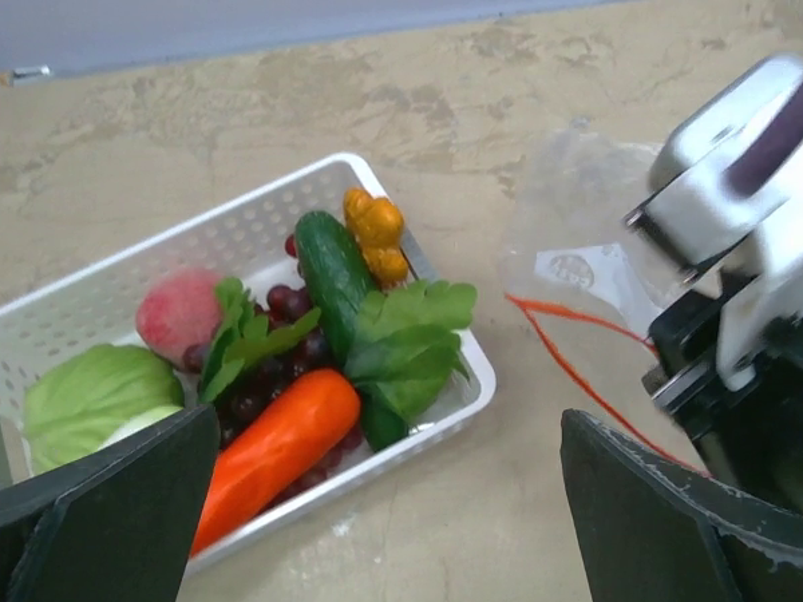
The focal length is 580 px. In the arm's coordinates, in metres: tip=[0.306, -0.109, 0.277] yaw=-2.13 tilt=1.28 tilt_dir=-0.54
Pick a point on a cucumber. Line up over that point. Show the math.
Cucumber: pixel (335, 270)
Where the gripper would land: (428, 526)
Offset right in the picture ≈ -0.056 m
Offset up in the picture ≈ 0.146 m
Picture right, in the arm's axes = (cos(yaw), sin(yaw)) = (cos(-2.13), sin(-2.13)) = (-0.531, -0.848)
Picture up, in the arm's axes = (-sin(yaw), cos(yaw)) = (0.848, -0.531)
Move = offset right × picture right + offset up × picture up = -0.056 × (-0.531, -0.848) + 0.146 × (0.848, -0.531) = (0.154, -0.030) m
Goal = tip + move = (0.306, -0.109) + (0.154, -0.030) = (0.460, -0.139) m
Distance to move = √(0.154² + (-0.030)²) = 0.157 m
Lined up to begin with (within 0.02 m)? 0.157 ≥ 0.02, so no
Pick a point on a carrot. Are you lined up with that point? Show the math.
Carrot: pixel (307, 420)
Where the gripper would land: (428, 526)
Offset right in the picture ≈ -0.065 m
Offset up in the picture ≈ 0.048 m
Picture right, in the arm's axes = (cos(yaw), sin(yaw)) = (cos(-2.13), sin(-2.13)) = (-0.531, -0.848)
Picture up, in the arm's axes = (-sin(yaw), cos(yaw)) = (0.848, -0.531)
Move = offset right × picture right + offset up × picture up = -0.065 × (-0.531, -0.848) + 0.048 × (0.848, -0.531) = (0.075, 0.030) m
Goal = tip + move = (0.306, -0.109) + (0.075, 0.030) = (0.381, -0.079) m
Distance to move = √(0.075² + 0.030²) = 0.081 m
Lined up (within 0.02 m)? 0.081 ≥ 0.02, so no
